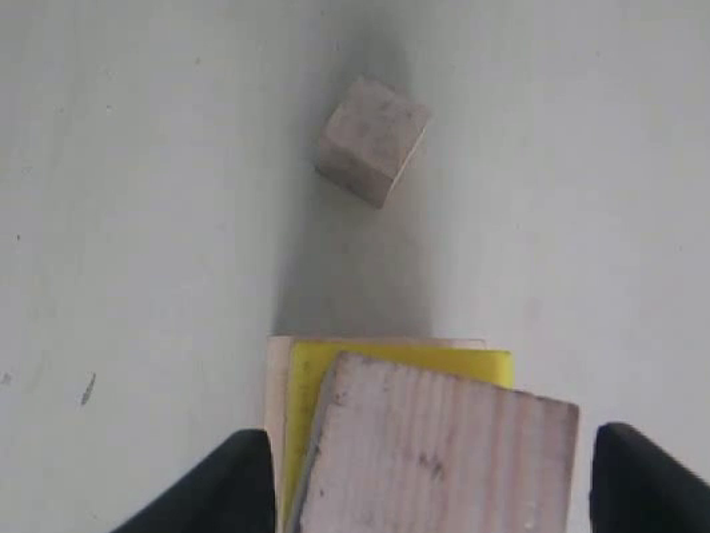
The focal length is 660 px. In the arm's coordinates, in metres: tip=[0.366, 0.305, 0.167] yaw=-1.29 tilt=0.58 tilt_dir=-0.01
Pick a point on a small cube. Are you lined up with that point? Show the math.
Small cube: pixel (375, 130)
Spot straight below the gripper: (341, 443)
Gap right in the picture ≈ 0.007 m
Gap up in the picture ≈ 0.142 m
Picture right, in the arm's axes = (cos(yaw), sin(yaw)) = (cos(-1.29), sin(-1.29)) = (0.277, -0.961)
Picture up, in the arm's axes = (-sin(yaw), cos(yaw)) = (0.961, 0.277)
Move = gap right × picture right + gap up × picture up = 0.007 × (0.277, -0.961) + 0.142 × (0.961, 0.277) = (0.138, 0.033) m
New position = tip + move = (0.366, 0.305) + (0.138, 0.033) = (0.504, 0.338) m
Length of the move = √(0.138² + 0.033²) = 0.142 m
Lined up (within 0.02 m)? 0.142 ≥ 0.02, so no
